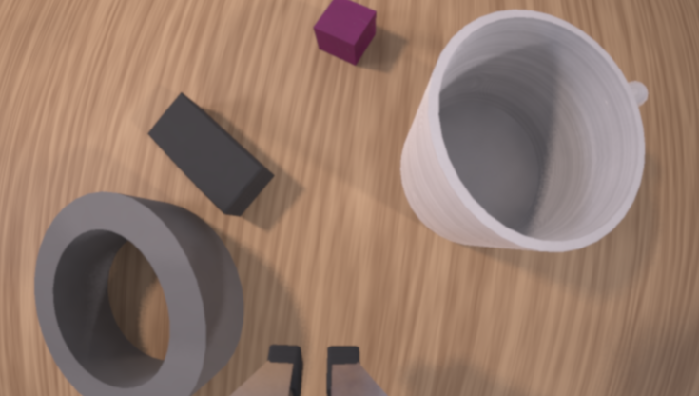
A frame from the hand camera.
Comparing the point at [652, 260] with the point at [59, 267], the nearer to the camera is the point at [59, 267].
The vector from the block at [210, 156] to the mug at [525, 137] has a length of 0.162 metres.
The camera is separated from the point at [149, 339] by 0.180 metres.
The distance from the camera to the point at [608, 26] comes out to 0.185 metres.
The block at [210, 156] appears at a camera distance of 0.163 metres.
